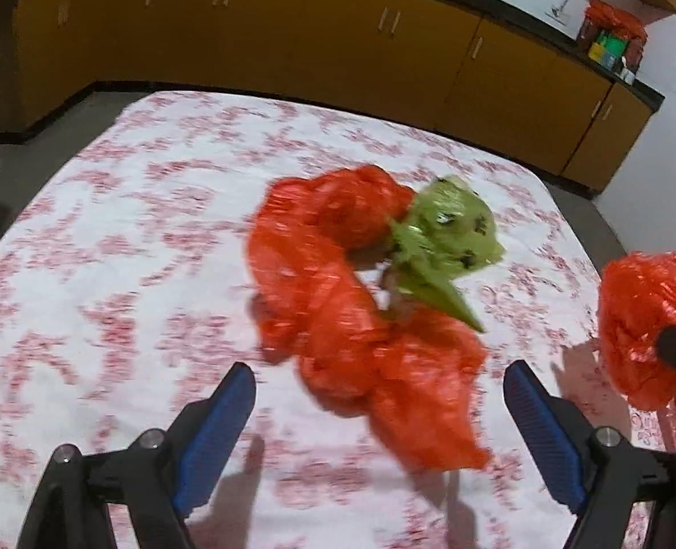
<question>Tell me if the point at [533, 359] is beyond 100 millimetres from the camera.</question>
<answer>yep</answer>
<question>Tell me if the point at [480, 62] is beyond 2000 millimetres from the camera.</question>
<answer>nope</answer>
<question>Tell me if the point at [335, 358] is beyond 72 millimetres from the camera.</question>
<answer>yep</answer>
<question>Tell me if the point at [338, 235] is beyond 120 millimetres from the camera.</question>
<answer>yep</answer>
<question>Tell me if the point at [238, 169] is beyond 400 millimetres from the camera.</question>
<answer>nope</answer>
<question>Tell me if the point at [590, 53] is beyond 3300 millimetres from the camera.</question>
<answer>nope</answer>
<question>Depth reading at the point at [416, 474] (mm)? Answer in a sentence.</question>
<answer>The depth is 148 millimetres.</answer>
